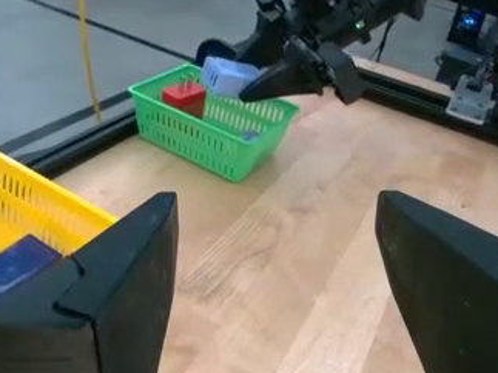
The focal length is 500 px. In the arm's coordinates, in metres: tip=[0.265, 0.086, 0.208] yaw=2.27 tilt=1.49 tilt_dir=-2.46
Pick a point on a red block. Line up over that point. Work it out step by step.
Red block: pixel (185, 94)
Going straight down, the gripper lands: below the picture
Offset right in the picture ≈ -0.032 m
Offset up in the picture ≈ 0.400 m
Picture right, in the arm's axes = (cos(yaw), sin(yaw)) = (cos(2.27), sin(2.27)) = (-0.644, 0.765)
Picture up, in the arm's axes = (-sin(yaw), cos(yaw)) = (-0.765, -0.644)
Move = offset right · picture right + offset up · picture up = -0.032 · (-0.644, 0.765) + 0.400 · (-0.765, -0.644) = (-0.285, -0.282) m
Target = tip + move = (0.265, 0.086) + (-0.285, -0.282) = (-0.020, -0.196) m
Length of the move = √((-0.285)² + (-0.282)²) = 0.401 m
Lined up before moving (within 0.02 m)? 0.401 ≥ 0.02, so no
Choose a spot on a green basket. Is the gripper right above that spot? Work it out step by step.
Green basket: pixel (205, 141)
Going straight down, the gripper lands: below the picture
Offset right in the picture ≈ -0.005 m
Offset up in the picture ≈ 0.348 m
Picture right, in the arm's axes = (cos(yaw), sin(yaw)) = (cos(2.27), sin(2.27)) = (-0.644, 0.765)
Picture up, in the arm's axes = (-sin(yaw), cos(yaw)) = (-0.765, -0.644)
Move = offset right · picture right + offset up · picture up = -0.005 · (-0.644, 0.765) + 0.348 · (-0.765, -0.644) = (-0.263, -0.228) m
Target = tip + move = (0.265, 0.086) + (-0.263, -0.228) = (0.002, -0.142) m
Length of the move = √((-0.263)² + (-0.228)²) = 0.348 m
Lined up (within 0.02 m)? 0.348 ≥ 0.02, so no
